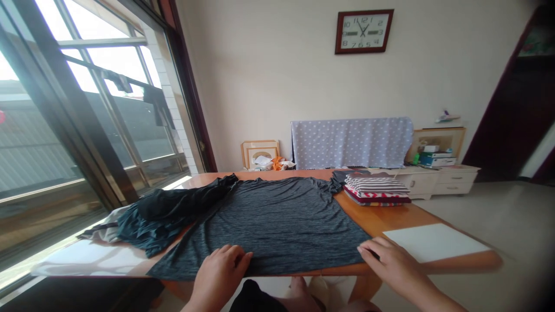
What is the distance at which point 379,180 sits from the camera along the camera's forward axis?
559 millimetres

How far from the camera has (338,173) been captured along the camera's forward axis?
78.9 centimetres

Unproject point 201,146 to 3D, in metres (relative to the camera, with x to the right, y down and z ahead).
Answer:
(-0.844, -0.198, 1.507)

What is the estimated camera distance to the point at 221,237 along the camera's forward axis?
17.04 inches

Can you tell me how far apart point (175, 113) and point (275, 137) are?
110.1cm

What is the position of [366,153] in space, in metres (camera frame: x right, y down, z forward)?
(1.020, -0.104, 1.617)

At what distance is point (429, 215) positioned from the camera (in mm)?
503

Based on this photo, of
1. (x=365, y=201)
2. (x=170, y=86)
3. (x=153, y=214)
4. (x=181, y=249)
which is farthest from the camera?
(x=170, y=86)

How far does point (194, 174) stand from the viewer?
1.743 m

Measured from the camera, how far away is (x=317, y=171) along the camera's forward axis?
945 mm

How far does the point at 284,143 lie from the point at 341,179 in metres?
1.034

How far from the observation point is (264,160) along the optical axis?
1.772m

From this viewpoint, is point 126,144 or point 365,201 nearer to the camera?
point 365,201

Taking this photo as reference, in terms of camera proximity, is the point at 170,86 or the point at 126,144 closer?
the point at 170,86

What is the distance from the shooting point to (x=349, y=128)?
1503 mm

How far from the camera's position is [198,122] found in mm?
1430

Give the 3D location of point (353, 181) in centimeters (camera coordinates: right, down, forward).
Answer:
(32.6, 12.8, 60.7)

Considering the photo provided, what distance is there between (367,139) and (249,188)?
58.93 inches

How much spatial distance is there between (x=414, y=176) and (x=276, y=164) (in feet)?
5.302

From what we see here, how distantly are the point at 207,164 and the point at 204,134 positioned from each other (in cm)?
44.2

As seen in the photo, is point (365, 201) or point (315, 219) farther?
point (365, 201)

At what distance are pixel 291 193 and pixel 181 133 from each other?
1.545 m

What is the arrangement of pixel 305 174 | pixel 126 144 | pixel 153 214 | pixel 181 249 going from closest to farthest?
pixel 181 249 < pixel 153 214 < pixel 305 174 < pixel 126 144
